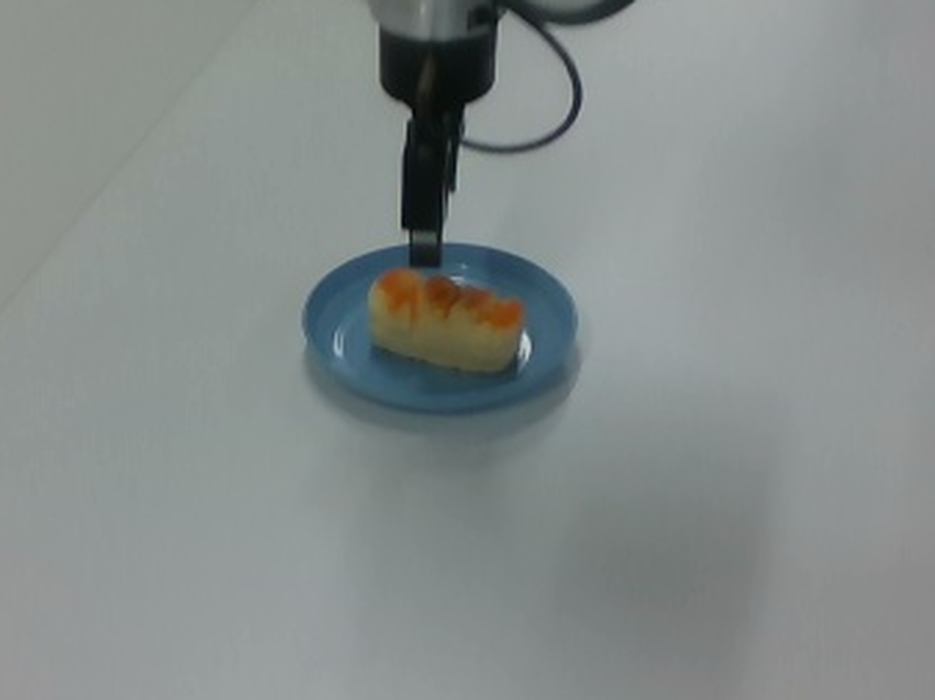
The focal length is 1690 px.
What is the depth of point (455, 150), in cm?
109.7
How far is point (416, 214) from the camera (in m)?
1.089
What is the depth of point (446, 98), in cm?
106.2
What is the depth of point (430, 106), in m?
1.067
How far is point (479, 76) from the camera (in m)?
1.062
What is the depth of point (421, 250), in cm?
111.7
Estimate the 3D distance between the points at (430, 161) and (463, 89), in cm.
5.0
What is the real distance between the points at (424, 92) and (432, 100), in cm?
0.8
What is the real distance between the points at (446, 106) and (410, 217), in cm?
7.4
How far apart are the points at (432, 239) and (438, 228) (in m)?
0.029
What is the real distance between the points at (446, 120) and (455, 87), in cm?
2.6
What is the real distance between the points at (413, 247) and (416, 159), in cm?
8.3
